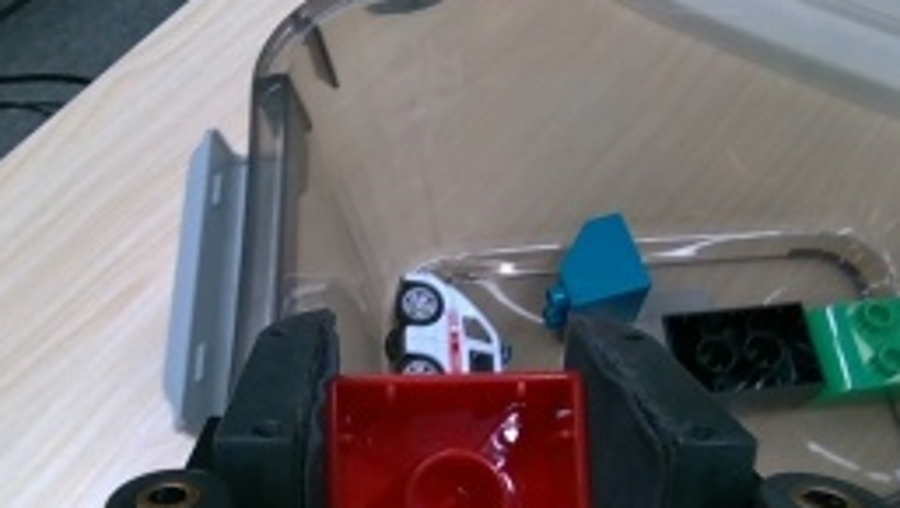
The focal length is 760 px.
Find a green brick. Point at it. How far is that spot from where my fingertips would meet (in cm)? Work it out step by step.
Where the fingertips would meet: at (449, 391), depth ≈ 11.4 cm
Green brick: at (887, 348), depth ≈ 25.5 cm
Ahead = object depth − fingertip depth = 25.5 − 11.4 = 14.1 cm
Right of the fingertips ≈ 16.0 cm
Down from the fingertips ≈ -0.5 cm
Distance = √(ahead² + right² + down²) = √(14.1² + 16.0² + (-0.5)²) = 21.3 cm
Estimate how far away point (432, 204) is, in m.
0.30
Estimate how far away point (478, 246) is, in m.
0.32
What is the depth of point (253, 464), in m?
0.07
